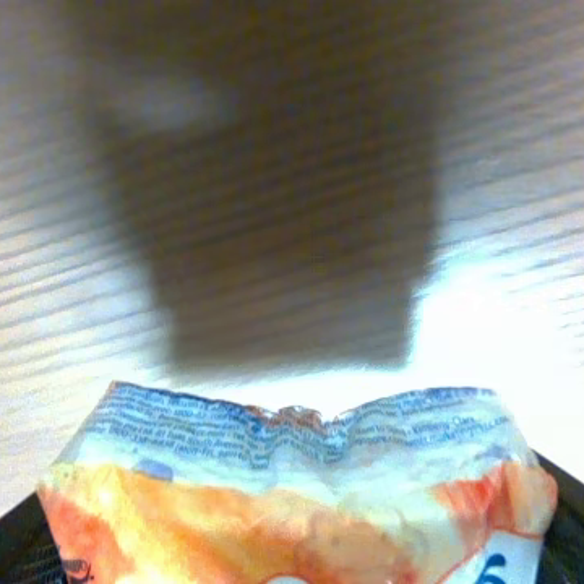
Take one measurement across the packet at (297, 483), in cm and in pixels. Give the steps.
Actual size ≈ 7.2 cm
Opposite edges: (39, 483), (555, 483)
Size in pixels = 555 - 39 = 516 px
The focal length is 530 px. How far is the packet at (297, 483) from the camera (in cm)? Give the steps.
Distance from the camera = focal length * actual size / size in pixels = 530 * 7.2 / 516 = 7.4 cm
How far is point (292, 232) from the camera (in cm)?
11.1
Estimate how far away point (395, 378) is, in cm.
13.2
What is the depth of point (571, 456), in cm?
14.5
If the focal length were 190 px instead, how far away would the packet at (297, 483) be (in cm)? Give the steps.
Distance from the camera = focal length * actual size / size in pixels = 190 * 7.2 / 516 = 2.7 cm
